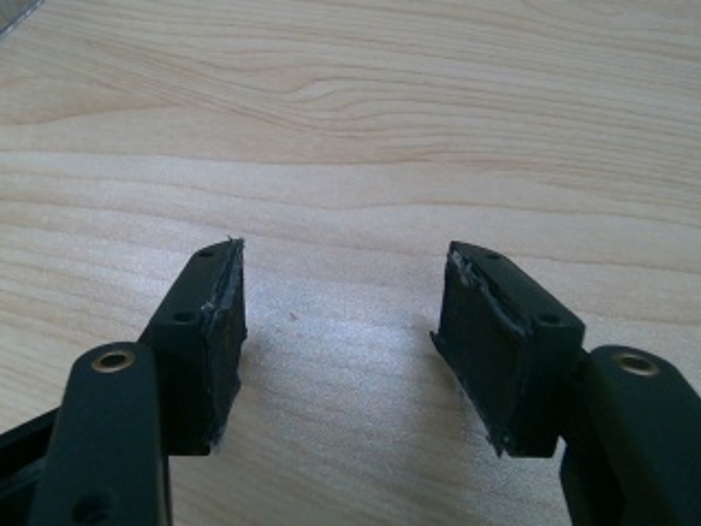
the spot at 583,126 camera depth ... 15.4 centimeters.
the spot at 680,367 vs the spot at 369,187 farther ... The spot at 369,187.
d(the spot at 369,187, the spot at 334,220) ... 1.5 centimeters.
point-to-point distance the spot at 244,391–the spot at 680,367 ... 9.9 centimeters.
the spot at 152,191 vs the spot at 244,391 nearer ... The spot at 244,391.
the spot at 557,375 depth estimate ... 7.2 centimeters.
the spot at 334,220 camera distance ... 13.1 centimeters.
